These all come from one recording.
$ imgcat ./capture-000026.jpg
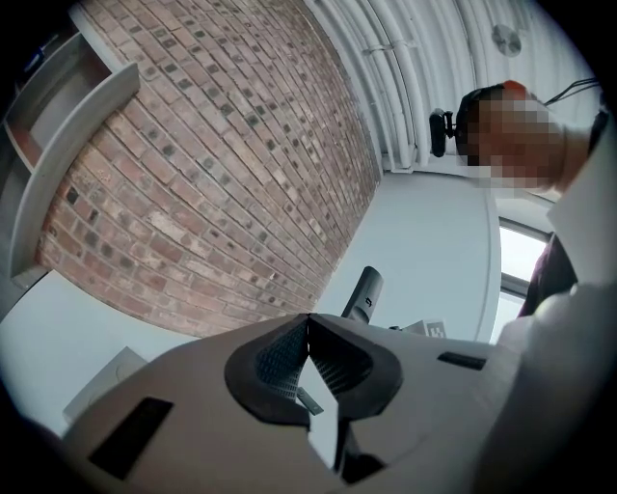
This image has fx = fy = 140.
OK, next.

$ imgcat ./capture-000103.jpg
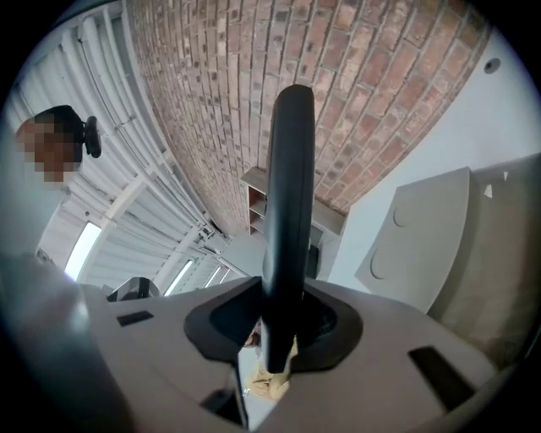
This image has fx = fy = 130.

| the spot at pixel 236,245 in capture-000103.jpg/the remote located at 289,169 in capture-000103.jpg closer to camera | the remote located at 289,169 in capture-000103.jpg |
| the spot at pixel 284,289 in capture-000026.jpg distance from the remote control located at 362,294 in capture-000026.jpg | 24.1 in |
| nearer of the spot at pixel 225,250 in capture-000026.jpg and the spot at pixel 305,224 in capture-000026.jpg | the spot at pixel 225,250 in capture-000026.jpg |
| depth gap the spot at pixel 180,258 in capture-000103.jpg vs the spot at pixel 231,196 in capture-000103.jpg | 59.3 in |
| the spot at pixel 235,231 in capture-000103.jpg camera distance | 101.5 in |
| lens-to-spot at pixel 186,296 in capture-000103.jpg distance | 2.5 in |
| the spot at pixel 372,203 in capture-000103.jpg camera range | 16.2 in |
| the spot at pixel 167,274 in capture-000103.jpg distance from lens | 95.9 in |
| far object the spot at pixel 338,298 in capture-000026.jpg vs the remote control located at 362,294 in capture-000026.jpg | the spot at pixel 338,298 in capture-000026.jpg |
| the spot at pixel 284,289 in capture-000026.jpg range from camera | 30.2 in |
